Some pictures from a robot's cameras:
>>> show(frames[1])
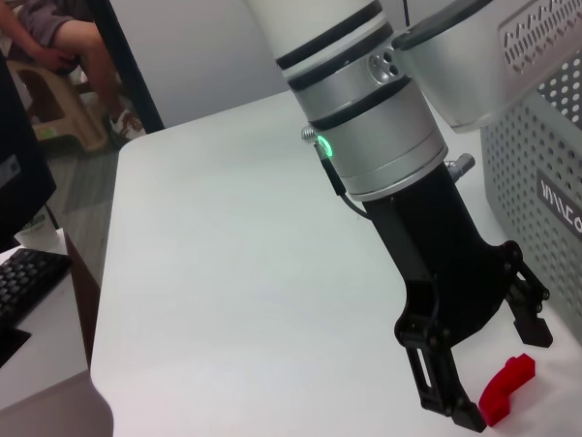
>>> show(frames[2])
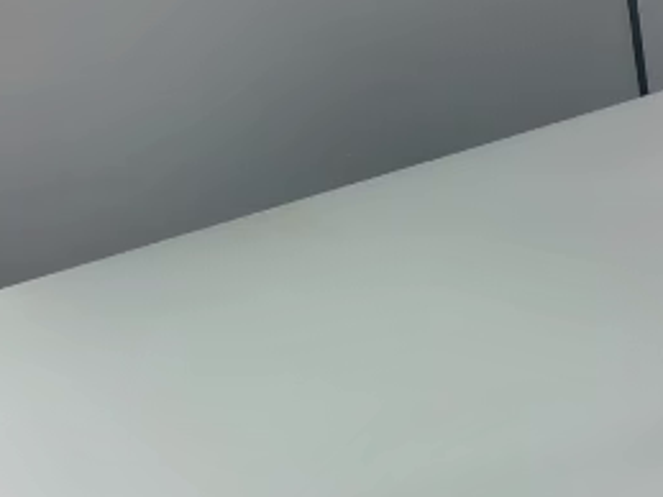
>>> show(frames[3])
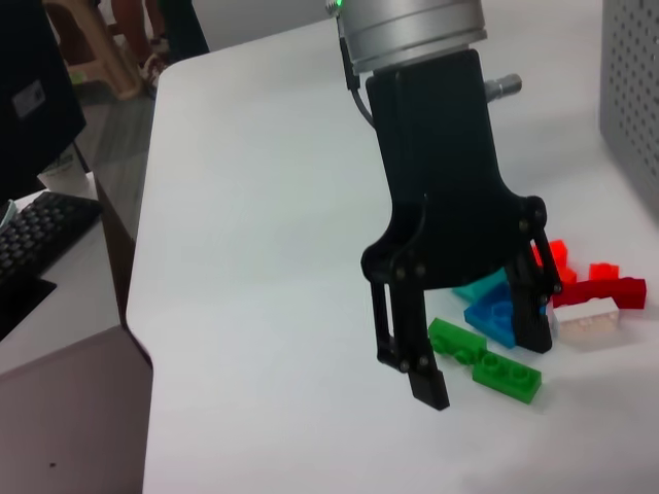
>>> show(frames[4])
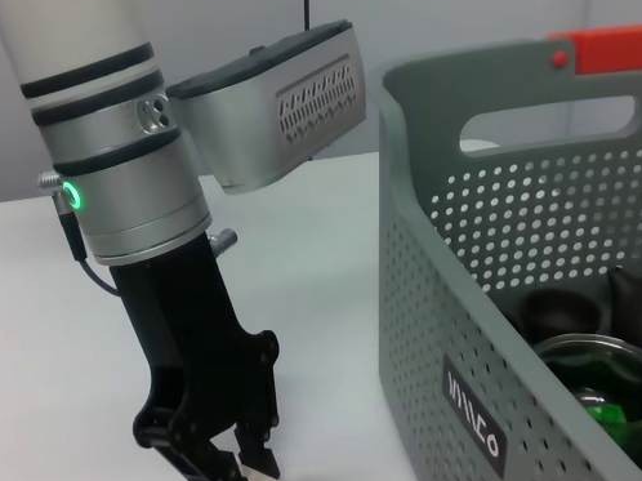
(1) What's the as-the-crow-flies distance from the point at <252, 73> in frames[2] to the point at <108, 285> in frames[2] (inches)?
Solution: ~6 inches
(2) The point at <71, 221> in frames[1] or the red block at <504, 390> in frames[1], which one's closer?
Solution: The red block at <504, 390> in frames[1]
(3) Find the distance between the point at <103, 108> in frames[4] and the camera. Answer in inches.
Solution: ~12 inches
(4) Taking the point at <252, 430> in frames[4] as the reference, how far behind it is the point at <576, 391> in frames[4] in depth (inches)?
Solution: ~3 inches
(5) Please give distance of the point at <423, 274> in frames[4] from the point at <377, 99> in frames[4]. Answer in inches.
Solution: ~3 inches
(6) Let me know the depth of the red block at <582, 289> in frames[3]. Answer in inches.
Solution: ~14 inches
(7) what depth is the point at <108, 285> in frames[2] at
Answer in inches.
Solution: ~28 inches
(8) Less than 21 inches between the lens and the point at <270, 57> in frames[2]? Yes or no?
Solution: No
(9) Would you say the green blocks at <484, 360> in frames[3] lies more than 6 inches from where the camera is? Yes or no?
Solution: Yes
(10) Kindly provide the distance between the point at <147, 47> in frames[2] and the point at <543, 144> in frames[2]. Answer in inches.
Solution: ~8 inches
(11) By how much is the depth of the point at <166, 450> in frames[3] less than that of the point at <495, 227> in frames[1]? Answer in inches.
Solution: 5 inches
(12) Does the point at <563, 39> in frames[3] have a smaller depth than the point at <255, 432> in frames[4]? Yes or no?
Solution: No
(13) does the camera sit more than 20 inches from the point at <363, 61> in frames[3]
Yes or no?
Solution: No
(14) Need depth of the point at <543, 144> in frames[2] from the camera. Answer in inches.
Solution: ~29 inches
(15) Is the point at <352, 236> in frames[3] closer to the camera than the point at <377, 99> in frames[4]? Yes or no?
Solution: No
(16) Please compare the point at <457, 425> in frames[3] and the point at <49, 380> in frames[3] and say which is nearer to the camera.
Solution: The point at <457, 425> in frames[3]
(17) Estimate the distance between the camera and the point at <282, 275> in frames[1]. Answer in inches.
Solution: ~20 inches
